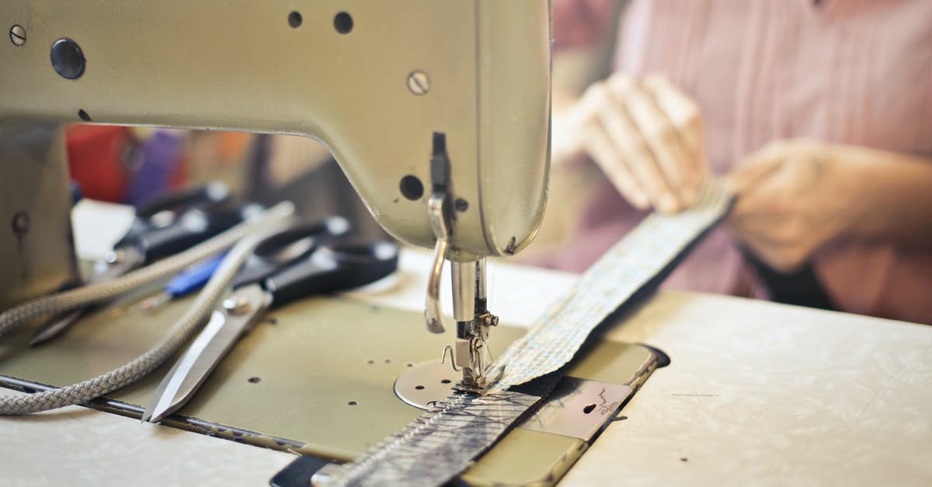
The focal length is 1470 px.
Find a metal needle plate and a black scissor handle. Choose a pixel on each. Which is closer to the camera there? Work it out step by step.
Metal needle plate: at (551, 416), depth ≈ 69.7 cm
Black scissor handle: at (334, 269), depth ≈ 85.3 cm
Compare the depths: 69.7 < 85.3
Closer: metal needle plate
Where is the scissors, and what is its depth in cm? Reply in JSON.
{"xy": [270, 289], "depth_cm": 82.8}
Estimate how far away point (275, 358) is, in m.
0.763
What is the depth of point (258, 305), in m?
0.805
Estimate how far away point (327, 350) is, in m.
0.771
